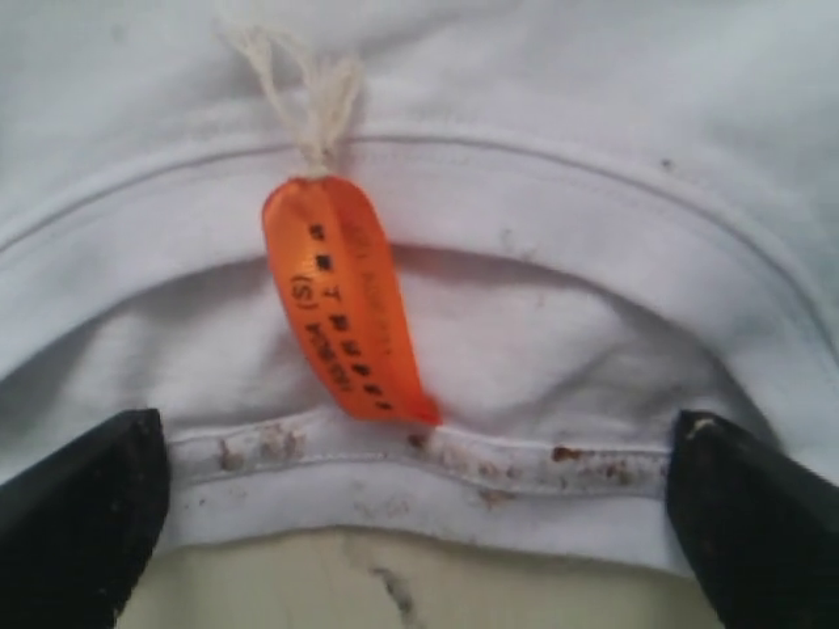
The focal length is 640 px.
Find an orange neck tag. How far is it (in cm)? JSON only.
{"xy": [331, 262], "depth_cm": 9.8}
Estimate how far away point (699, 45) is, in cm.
9.9
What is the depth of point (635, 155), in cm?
10.4
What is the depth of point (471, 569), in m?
0.132
